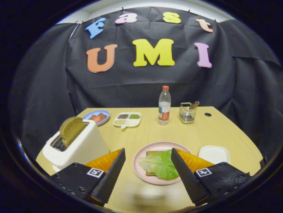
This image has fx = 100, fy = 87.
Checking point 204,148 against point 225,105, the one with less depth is point 204,148.
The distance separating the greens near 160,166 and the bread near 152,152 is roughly 3 inches.
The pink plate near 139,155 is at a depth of 12 inches.
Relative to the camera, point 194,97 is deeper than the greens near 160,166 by 23 inches.
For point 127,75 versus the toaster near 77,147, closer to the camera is the toaster near 77,147.
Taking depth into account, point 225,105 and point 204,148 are 33 inches apart.
